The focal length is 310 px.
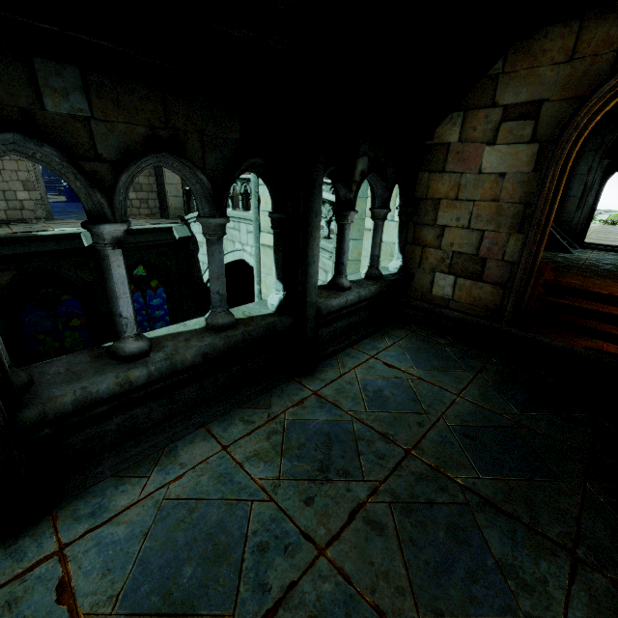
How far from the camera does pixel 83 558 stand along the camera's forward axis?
7.34ft

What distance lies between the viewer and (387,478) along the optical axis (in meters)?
2.94

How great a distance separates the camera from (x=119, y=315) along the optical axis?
9.16 ft

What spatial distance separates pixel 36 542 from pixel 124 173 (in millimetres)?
2888

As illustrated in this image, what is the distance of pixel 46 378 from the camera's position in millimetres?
2627

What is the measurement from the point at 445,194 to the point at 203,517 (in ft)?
19.6

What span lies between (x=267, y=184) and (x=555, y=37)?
448 cm

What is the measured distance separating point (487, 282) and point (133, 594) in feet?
19.9

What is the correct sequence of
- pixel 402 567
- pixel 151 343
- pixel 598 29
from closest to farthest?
pixel 402 567 → pixel 151 343 → pixel 598 29

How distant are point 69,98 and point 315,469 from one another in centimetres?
357

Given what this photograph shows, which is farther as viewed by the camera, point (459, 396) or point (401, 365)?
point (401, 365)

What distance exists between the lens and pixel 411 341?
5586mm

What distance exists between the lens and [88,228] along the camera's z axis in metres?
2.46

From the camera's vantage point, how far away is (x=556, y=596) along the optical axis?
2.13 m

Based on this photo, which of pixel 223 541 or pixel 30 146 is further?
pixel 223 541

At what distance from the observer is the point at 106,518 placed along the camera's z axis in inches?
98.8

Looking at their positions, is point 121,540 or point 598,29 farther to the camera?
point 598,29

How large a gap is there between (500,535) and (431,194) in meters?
5.26

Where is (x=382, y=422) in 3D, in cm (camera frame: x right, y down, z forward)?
(87, 134, 364)

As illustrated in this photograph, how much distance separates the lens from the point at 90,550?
90.0 inches

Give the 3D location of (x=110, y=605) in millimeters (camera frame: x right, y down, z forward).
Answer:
(-1282, 1919, 1997)

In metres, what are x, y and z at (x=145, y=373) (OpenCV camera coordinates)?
(-1.49, 0.59, 2.82)

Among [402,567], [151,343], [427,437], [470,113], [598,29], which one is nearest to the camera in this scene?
[402,567]
